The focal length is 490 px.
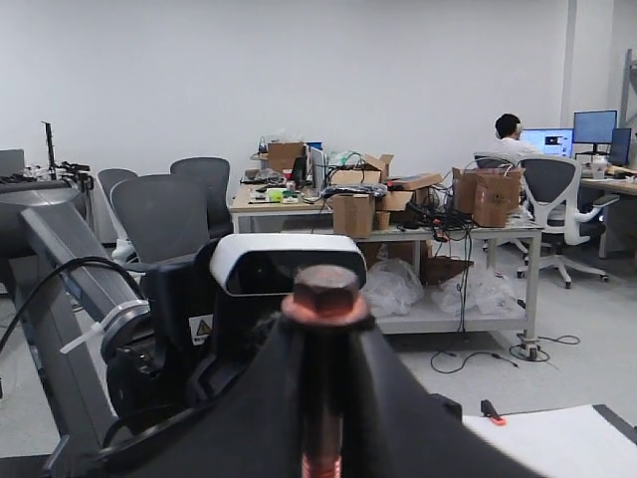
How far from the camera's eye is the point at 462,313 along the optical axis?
8.173 feet

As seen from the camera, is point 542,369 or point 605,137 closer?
point 542,369

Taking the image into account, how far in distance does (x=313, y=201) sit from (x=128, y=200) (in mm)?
1133

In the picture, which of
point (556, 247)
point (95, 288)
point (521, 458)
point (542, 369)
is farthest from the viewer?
point (556, 247)

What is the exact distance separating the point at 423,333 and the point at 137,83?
9.751 feet

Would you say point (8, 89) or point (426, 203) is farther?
point (8, 89)

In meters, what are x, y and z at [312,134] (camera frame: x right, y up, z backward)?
(-0.102, 0.697, -4.184)

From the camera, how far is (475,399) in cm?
210.1

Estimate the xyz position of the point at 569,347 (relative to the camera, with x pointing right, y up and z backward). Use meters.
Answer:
(1.288, -0.688, -2.556)

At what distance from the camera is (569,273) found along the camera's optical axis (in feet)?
12.181

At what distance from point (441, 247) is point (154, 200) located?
1719 mm

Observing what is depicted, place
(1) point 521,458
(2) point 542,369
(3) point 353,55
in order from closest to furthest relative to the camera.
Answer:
(1) point 521,458 < (2) point 542,369 < (3) point 353,55

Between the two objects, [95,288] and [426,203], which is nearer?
[95,288]

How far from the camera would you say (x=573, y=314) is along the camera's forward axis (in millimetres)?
2971

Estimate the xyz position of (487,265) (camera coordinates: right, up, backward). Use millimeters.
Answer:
(1012, -308, -3009)

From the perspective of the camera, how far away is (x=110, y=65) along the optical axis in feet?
12.863

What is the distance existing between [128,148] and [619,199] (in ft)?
12.841

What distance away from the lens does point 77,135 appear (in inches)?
158.41

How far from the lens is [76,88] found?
3.939 metres

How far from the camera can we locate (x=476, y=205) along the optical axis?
2.464 meters

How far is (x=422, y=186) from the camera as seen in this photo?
8.291 ft

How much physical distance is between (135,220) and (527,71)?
3737 millimetres

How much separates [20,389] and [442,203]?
2.254 meters
